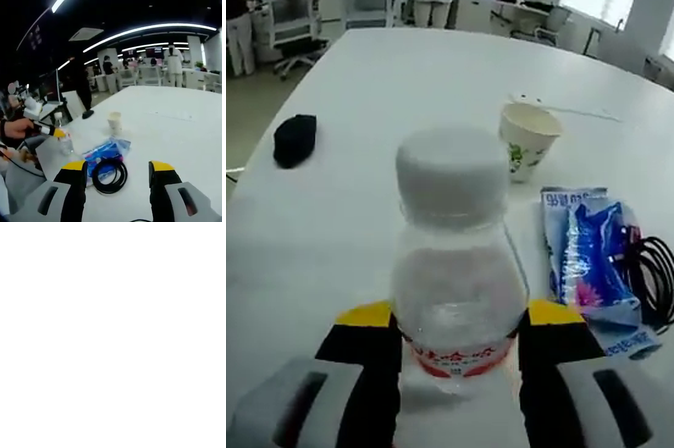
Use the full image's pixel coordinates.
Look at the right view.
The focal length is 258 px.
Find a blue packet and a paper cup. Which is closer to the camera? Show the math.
Blue packet: pixel (590, 257), depth ~ 22.8 cm
Paper cup: pixel (530, 138), depth ~ 26.6 cm
Compare the depths: 22.8 < 26.6
Closer: blue packet
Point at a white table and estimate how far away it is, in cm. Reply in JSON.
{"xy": [342, 217], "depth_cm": 24.8}
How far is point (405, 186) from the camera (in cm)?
6.5
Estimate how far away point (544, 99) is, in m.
0.513
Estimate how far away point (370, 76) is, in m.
0.478
